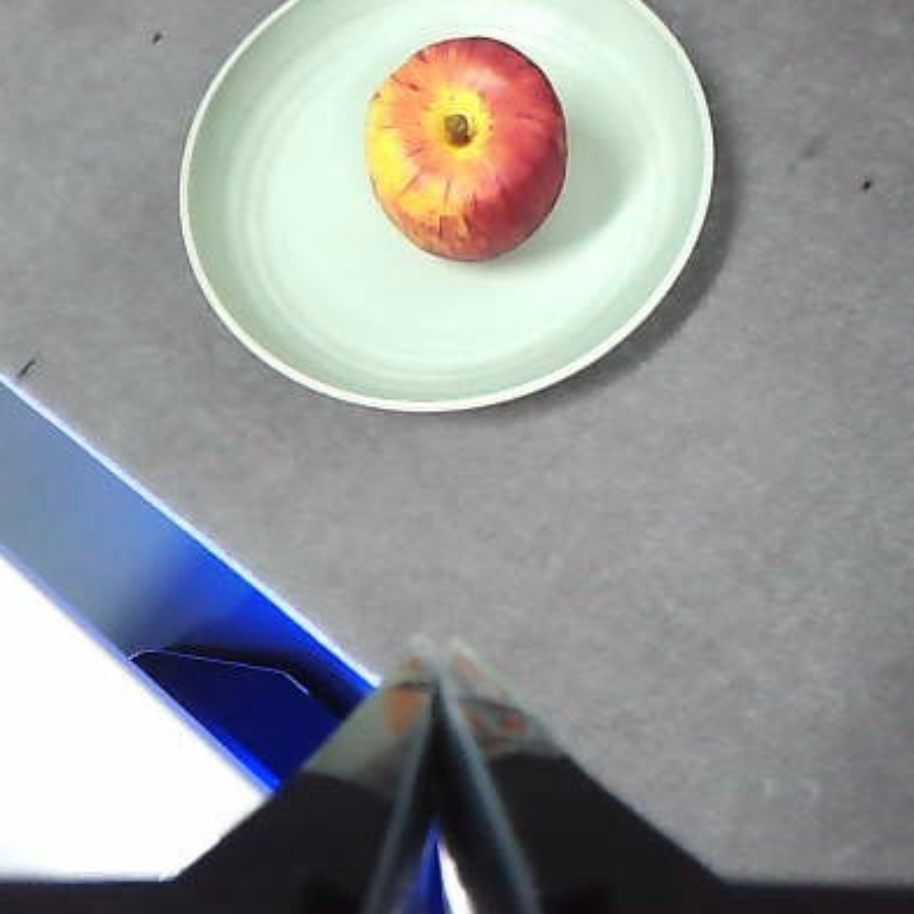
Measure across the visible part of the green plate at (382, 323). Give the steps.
Real size ≈ 20.0 cm
Edges: (181, 177), (711, 177)
Size in the image = 711 − 181 = 530 px
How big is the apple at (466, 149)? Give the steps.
Real size ≈ 7.2 cm
Edges: (466, 38), (466, 258)
Size in the image = 258 − 38 = 220 px
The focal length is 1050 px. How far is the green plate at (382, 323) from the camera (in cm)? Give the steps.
Depth = focal length × real size / size in the image = 1050 × 20.0 / 530 = 39.6 cm
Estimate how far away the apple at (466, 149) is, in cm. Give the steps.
Depth = focal length × real size / size in the image = 1050 × 7.2 / 220 = 34.4 cm
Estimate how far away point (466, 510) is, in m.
0.378
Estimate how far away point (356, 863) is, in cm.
8.2
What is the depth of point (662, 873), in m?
0.079
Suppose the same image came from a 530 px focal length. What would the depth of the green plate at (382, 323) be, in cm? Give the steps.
Depth = focal length × real size / size in the image = 530 × 20.0 / 530 = 20.0 cm
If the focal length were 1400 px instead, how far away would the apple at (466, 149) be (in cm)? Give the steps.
Depth = focal length × real size / size in the image = 1400 × 7.2 / 220 = 45.8 cm
